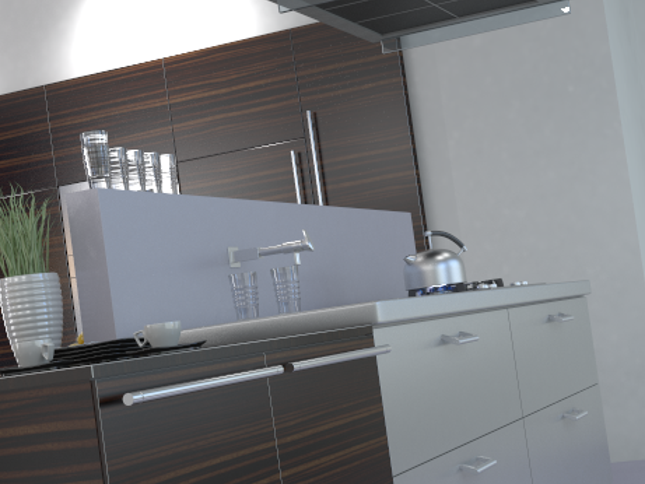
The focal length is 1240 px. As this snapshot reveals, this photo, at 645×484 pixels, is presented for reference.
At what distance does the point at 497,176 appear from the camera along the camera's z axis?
20.8 feet

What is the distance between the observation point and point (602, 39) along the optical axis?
611 centimetres

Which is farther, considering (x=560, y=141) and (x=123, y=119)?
(x=123, y=119)

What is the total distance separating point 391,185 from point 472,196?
0.44 metres

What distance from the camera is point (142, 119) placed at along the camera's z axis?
7182 mm

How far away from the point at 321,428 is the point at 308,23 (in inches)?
176

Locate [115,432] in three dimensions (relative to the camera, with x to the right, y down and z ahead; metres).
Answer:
(-0.32, 0.30, 1.99)

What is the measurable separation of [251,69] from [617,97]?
2.03m

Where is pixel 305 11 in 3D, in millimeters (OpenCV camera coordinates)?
(-59, -850, 4629)

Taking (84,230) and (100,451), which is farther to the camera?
(84,230)

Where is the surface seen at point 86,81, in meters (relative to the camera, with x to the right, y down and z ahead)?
(-1.34, -0.92, 7.34)

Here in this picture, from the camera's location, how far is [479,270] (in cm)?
638

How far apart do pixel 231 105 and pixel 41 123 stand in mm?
1251

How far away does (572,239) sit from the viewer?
20.2 ft

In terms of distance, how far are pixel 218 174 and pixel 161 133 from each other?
43cm

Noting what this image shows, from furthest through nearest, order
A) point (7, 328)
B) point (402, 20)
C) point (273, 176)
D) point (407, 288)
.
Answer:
point (273, 176), point (402, 20), point (407, 288), point (7, 328)

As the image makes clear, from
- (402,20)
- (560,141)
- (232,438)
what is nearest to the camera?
(232,438)

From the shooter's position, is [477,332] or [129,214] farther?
[477,332]

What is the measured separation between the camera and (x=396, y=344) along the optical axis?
3.06 metres

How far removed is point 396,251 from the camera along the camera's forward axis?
5.05 metres

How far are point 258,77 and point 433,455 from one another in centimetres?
402

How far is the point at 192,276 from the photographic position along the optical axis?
3.62 m

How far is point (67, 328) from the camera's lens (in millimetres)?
7388
